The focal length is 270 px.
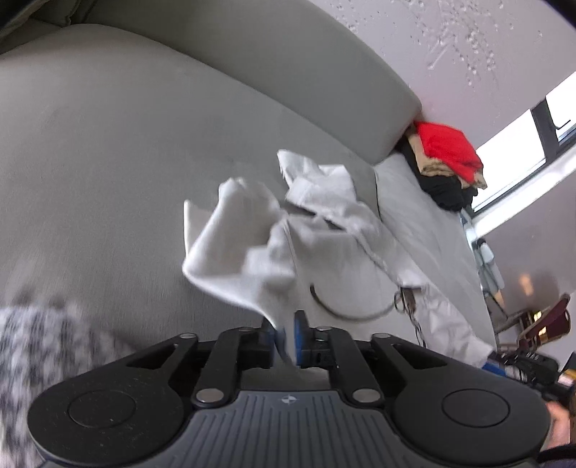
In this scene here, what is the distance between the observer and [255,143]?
14.52 inches

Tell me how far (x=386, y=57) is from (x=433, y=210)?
46.4cm

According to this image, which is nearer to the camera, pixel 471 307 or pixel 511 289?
pixel 471 307

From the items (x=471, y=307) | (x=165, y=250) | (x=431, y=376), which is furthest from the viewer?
(x=471, y=307)

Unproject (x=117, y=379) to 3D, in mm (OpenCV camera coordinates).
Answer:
(-48, 36, 58)

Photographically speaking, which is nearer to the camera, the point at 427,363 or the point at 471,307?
the point at 427,363

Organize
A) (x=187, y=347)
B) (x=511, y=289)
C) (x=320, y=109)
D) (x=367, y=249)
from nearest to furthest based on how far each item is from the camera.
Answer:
1. (x=187, y=347)
2. (x=367, y=249)
3. (x=320, y=109)
4. (x=511, y=289)

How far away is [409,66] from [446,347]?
75.0 centimetres

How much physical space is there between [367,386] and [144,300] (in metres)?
0.148

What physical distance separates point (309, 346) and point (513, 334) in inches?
112.23

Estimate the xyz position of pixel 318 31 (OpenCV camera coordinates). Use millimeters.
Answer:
(68, -500, 461)

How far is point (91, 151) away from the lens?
7.25 inches

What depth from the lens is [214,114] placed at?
13.71 inches

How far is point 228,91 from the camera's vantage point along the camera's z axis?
0.412 m

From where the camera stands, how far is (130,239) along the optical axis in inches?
6.76

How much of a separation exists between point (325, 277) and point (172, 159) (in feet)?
0.660

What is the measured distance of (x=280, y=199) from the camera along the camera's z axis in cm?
33.1

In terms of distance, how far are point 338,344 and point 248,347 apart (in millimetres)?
33

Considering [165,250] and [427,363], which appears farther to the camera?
[165,250]

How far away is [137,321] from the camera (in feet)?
0.477

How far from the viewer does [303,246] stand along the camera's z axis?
0.855 feet

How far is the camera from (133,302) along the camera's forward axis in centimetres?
15.0

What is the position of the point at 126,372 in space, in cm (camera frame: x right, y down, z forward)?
(-4.7, 3.5, 6.2)
